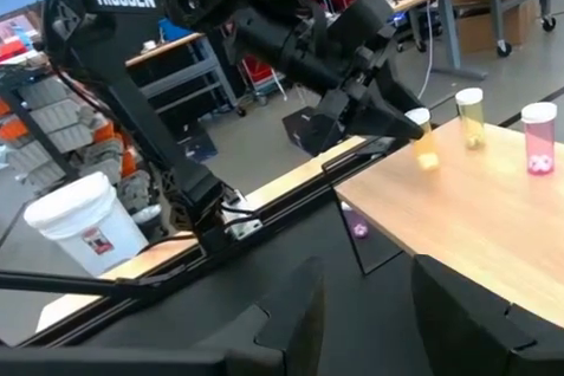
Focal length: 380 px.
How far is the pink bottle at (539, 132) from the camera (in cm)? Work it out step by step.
True size ≈ 6.6 cm
Edges: (539, 103), (539, 174)
Size in pixels = 174 − 103 = 71 px
Depth = focal length × true size ÷ size in pixels = 380 × 6.6 ÷ 71 = 35.3 cm
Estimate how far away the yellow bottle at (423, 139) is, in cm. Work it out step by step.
True size ≈ 6.6 cm
Edges: (417, 109), (430, 169)
Size in pixels = √((430 − 417)² + (169 − 109)²) = 61 px
Depth = focal length × true size ÷ size in pixels = 380 × 6.6 ÷ 61 = 41.1 cm
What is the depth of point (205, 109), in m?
4.106
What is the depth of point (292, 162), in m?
2.853
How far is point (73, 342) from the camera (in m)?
0.594
